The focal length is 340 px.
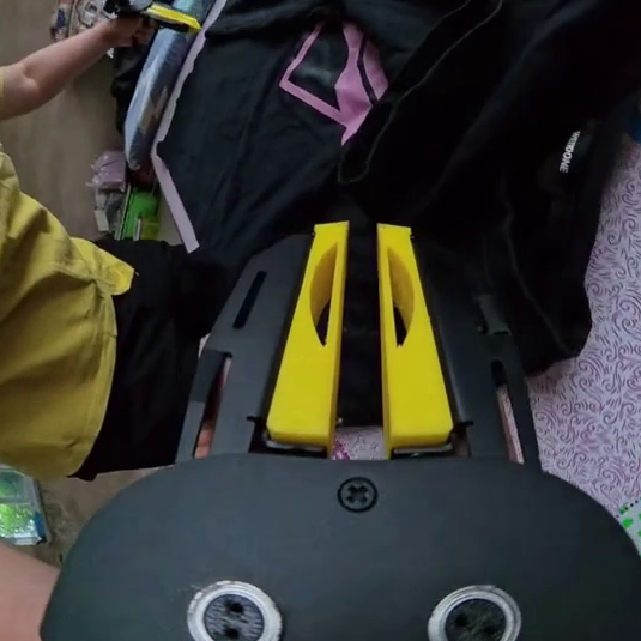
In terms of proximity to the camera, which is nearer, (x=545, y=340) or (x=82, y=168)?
(x=545, y=340)

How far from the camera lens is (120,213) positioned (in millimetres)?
2674

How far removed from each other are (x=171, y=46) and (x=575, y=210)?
0.83 meters

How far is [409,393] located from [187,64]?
0.81m

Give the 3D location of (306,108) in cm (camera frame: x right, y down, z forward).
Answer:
(-1.8, -20.1, 28.1)

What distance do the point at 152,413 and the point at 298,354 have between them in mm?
448

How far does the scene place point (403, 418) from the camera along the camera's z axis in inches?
2.66

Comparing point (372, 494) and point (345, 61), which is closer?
point (372, 494)

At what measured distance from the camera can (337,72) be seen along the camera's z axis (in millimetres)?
245

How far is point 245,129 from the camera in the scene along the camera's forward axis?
14.40 inches

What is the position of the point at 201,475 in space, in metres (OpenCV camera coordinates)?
(-0.021, 0.028, 0.056)

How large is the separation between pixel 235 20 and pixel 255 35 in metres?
0.11

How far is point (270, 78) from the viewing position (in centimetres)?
32.7

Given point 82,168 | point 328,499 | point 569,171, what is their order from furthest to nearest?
point 82,168 > point 569,171 > point 328,499

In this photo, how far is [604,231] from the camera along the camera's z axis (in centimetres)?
12.8

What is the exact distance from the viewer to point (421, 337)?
79 millimetres

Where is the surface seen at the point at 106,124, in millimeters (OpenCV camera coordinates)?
(-1845, -1480, 2164)

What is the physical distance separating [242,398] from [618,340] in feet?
0.57

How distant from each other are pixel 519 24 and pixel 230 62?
44.8 cm

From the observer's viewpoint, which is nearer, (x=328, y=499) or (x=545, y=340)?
(x=328, y=499)

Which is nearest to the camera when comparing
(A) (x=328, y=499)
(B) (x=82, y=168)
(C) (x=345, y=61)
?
(A) (x=328, y=499)

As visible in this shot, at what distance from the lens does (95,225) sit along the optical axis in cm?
280.2

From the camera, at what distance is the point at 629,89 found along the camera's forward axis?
3.74 inches
